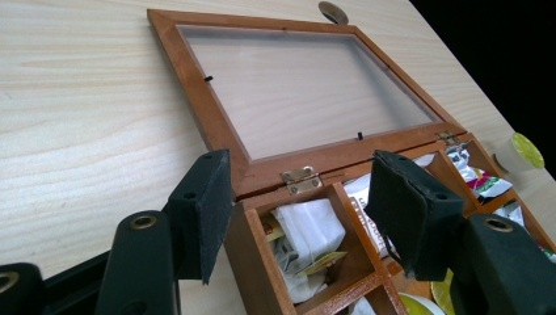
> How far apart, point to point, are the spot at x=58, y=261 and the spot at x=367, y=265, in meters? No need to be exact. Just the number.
0.17
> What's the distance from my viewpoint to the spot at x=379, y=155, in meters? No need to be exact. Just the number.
0.10
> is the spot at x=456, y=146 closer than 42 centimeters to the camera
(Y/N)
Y
